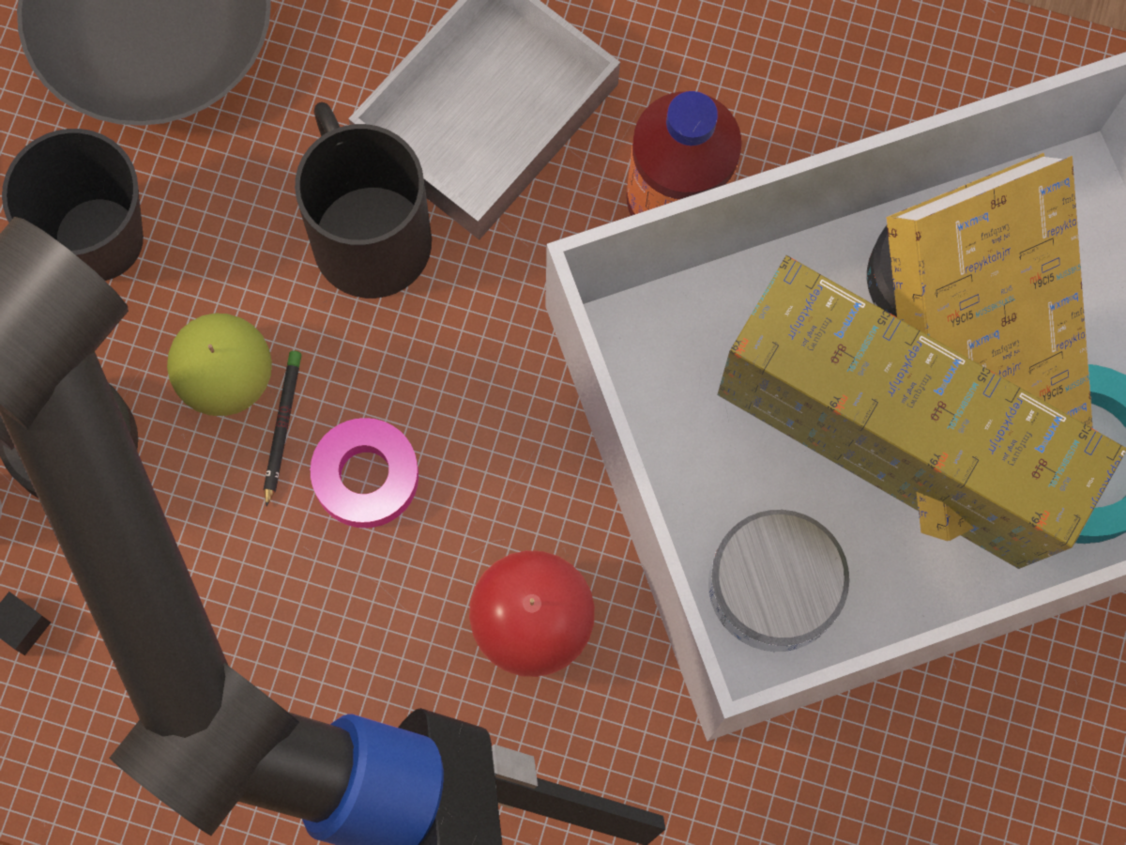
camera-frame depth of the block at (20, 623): 125 centimetres
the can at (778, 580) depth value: 126 centimetres
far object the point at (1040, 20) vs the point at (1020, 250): The point at (1040, 20)
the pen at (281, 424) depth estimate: 131 centimetres
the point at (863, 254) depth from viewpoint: 135 centimetres
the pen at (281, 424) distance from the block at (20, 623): 20 centimetres
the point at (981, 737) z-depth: 127 centimetres
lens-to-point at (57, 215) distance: 134 centimetres
